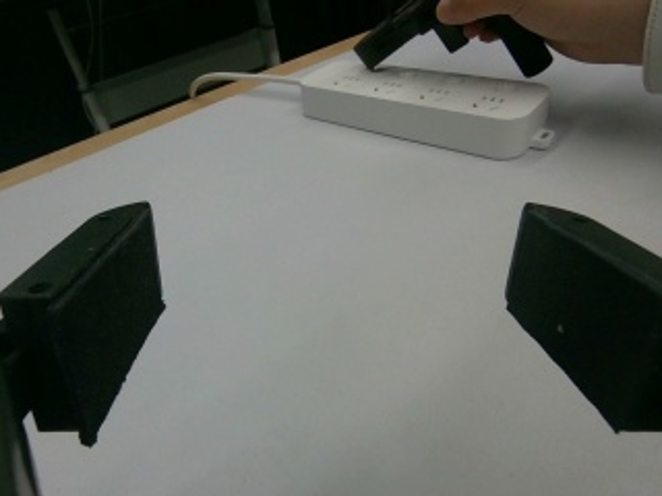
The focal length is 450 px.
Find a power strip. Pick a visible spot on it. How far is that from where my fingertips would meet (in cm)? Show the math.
Where the fingertips would meet: pixel (342, 256), depth ≈ 11.2 cm
Power strip: pixel (470, 114), depth ≈ 31.3 cm
Ahead = object depth - fingertip depth = 31.3 - 11.2 = 20.1 cm
Right of the fingertips ≈ 10.8 cm
Down from the fingertips ≈ -9.6 cm
Straight-line distance = √(ahead² + right² + down²) = √(20.1² + 10.8² + (-9.6)²) = 24.8 cm
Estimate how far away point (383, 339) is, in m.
0.214
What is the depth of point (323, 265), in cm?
26.2
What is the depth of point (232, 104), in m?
0.483
